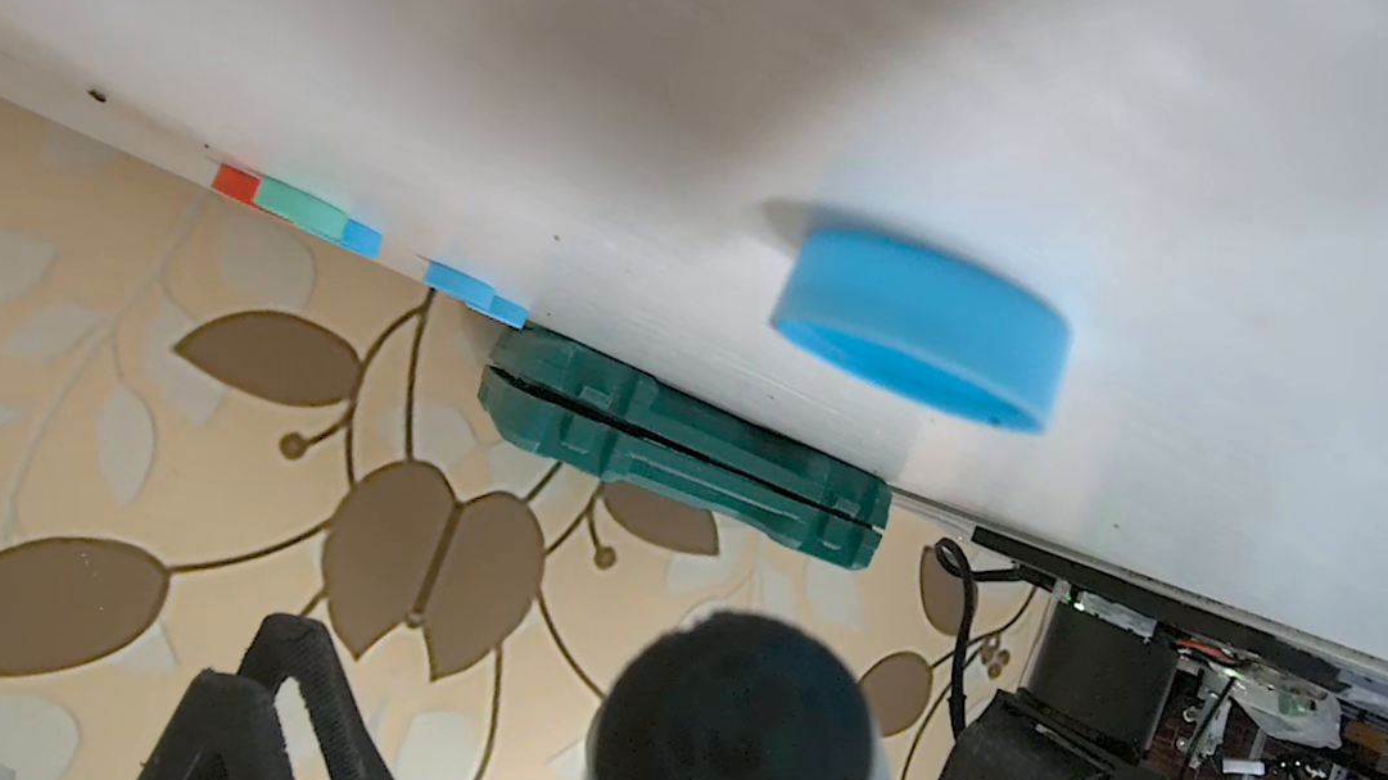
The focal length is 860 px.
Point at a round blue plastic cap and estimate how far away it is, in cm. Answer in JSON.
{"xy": [895, 309], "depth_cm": 6.9}
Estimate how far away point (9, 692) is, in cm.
51.9
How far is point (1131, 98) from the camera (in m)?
0.039
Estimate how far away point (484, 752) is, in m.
0.619
